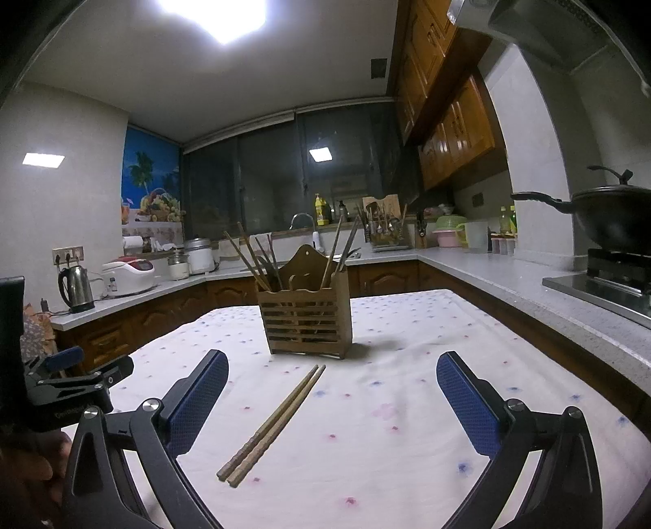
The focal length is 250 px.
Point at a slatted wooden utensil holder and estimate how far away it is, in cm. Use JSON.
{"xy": [306, 318], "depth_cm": 40.0}
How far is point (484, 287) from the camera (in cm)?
54.9
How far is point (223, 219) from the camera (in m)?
2.303
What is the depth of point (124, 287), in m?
1.044
